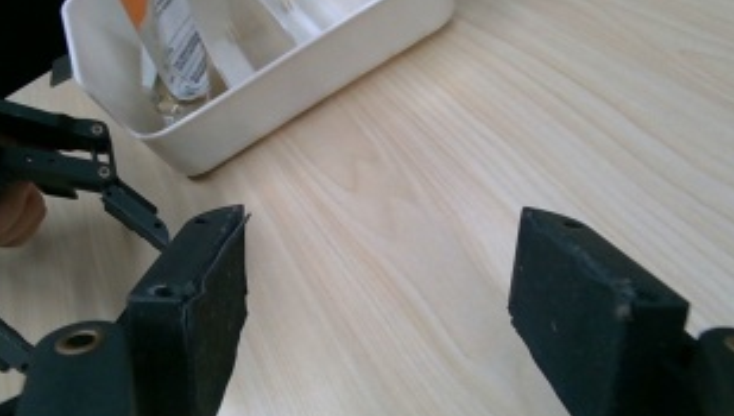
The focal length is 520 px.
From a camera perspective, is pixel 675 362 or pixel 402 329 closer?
pixel 675 362

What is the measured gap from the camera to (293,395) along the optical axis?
0.231m

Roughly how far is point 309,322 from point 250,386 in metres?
0.041

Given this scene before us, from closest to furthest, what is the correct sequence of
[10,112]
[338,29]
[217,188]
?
[10,112], [338,29], [217,188]

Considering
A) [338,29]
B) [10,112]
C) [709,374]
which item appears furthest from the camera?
[338,29]

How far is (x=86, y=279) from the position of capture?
1.010 ft

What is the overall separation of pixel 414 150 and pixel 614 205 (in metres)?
0.105

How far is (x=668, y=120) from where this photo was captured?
260 millimetres

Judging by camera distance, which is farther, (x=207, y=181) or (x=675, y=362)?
(x=207, y=181)

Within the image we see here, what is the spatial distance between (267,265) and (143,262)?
84 millimetres

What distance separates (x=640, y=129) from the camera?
0.262 m

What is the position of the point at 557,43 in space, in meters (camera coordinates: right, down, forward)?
(0.111, -0.097, 0.311)

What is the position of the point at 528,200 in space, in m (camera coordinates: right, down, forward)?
(0.077, -0.003, 0.255)

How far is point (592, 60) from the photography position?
0.297 meters

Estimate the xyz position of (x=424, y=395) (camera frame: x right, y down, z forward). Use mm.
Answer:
(23, 78, 216)

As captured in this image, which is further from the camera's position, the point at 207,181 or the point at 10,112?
the point at 207,181

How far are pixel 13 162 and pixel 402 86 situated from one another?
0.218 m

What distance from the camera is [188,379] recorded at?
0.069 metres

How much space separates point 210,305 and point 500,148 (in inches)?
8.96

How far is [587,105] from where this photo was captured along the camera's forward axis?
0.279m

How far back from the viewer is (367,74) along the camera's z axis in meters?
0.343

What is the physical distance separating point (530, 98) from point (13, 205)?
0.282 meters

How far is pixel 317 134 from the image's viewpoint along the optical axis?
1.064 ft
